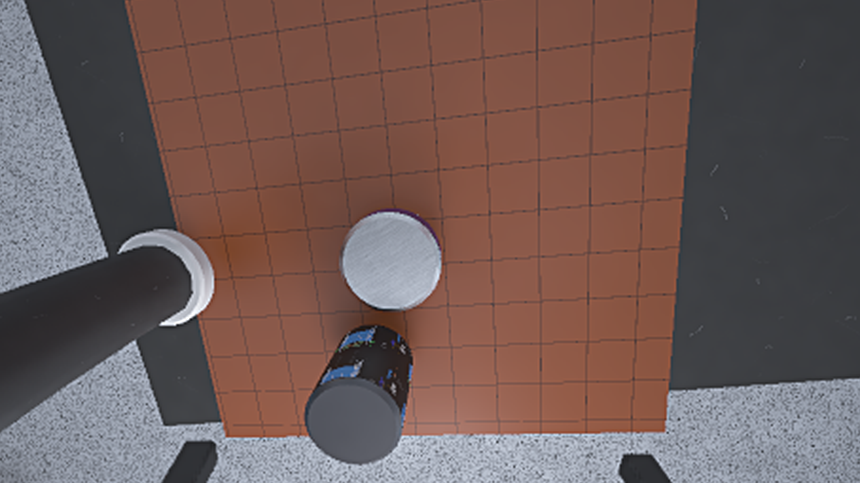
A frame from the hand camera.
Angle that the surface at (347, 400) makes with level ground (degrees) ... 0
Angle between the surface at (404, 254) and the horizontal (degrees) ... 0
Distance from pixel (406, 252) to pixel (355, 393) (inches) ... 4.6
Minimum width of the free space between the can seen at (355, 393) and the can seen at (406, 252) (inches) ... 1.0
